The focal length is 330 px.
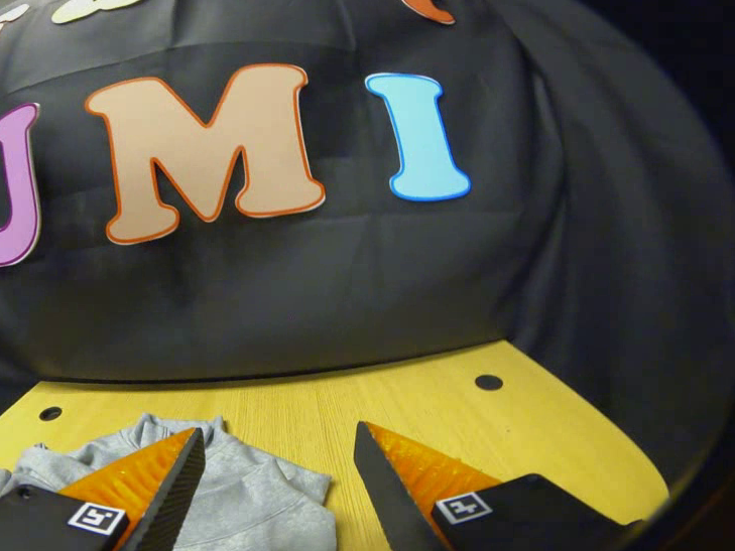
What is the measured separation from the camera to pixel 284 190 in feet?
1.503

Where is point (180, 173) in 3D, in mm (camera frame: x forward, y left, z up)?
(393, 260, 177)

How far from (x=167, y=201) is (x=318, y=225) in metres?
0.234

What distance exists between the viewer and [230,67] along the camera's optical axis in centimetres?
36.7

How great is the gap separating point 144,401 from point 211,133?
21.72 inches

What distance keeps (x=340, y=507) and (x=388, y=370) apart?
34.1cm

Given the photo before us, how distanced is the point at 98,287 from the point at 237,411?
0.333m

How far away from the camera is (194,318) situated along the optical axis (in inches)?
17.58

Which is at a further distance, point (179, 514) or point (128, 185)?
point (128, 185)

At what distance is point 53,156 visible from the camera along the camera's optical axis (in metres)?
0.301

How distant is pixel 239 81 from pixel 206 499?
650mm

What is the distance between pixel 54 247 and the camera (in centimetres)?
33.0

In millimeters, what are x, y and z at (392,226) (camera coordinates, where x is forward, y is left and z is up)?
(538, -45, 93)

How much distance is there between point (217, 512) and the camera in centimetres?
23.0

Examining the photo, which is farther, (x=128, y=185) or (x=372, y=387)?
(x=372, y=387)

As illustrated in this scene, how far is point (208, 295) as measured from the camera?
0.444 meters

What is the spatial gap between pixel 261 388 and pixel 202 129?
513mm

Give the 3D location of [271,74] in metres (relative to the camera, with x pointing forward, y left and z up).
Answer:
(0.391, 0.115, 0.354)

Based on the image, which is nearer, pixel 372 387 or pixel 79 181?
pixel 79 181

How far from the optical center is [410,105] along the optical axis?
470 mm

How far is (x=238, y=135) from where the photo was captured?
410 millimetres
